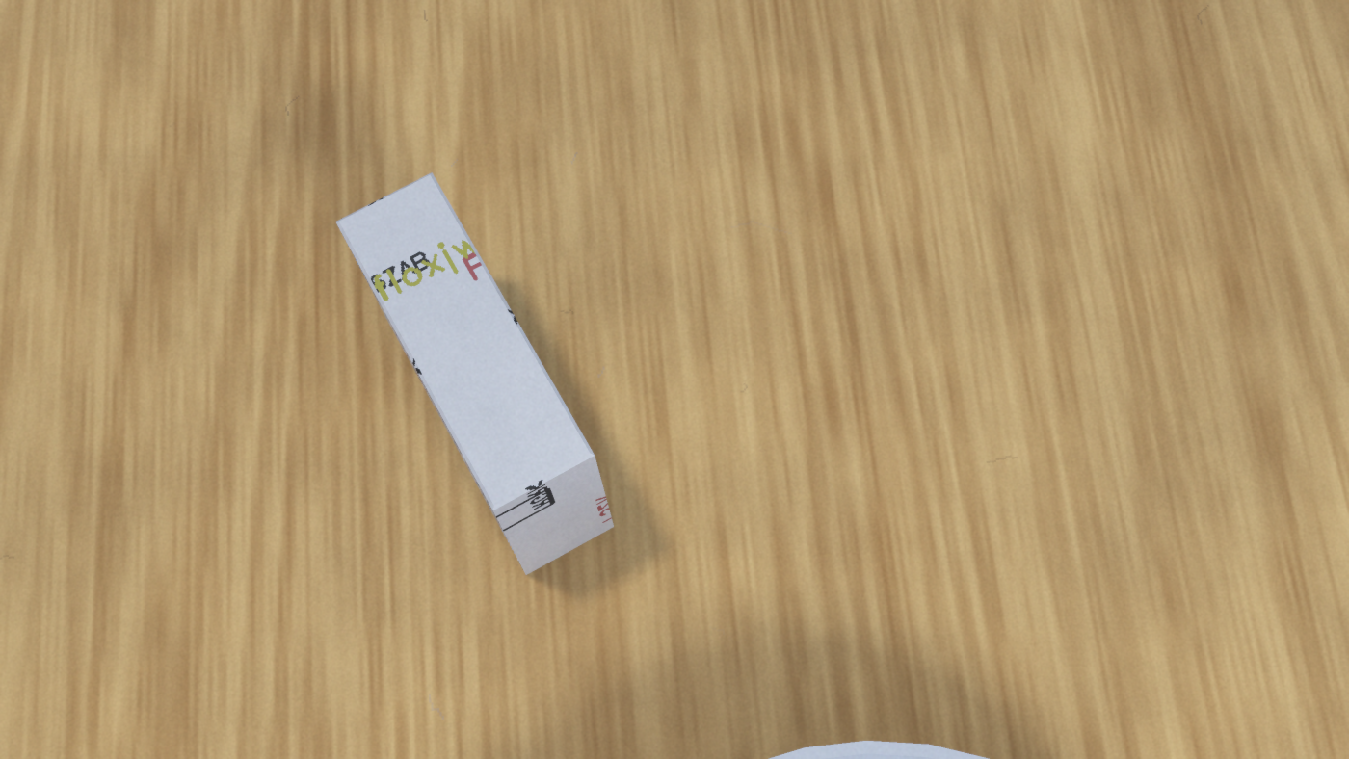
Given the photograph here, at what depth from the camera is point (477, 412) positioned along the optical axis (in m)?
0.401

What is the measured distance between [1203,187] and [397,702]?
0.274m

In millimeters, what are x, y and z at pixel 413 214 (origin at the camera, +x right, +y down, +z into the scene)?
(-66, -42, 420)

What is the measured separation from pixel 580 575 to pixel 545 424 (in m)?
0.070

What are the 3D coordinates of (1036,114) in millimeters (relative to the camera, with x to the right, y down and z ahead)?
(109, -80, 498)

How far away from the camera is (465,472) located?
465 mm

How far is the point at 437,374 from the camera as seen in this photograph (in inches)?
15.92

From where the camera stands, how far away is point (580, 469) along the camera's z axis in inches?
15.76

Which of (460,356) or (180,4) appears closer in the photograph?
(460,356)

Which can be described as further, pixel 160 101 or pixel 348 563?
pixel 160 101

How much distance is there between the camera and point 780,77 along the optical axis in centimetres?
50.6

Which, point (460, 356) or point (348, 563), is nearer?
point (460, 356)

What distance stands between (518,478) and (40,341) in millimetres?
176

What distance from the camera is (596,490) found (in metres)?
0.421

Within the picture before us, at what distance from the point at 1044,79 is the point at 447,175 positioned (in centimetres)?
18.3

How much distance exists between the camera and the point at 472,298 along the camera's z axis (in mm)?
411

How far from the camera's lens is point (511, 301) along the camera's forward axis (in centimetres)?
48.3
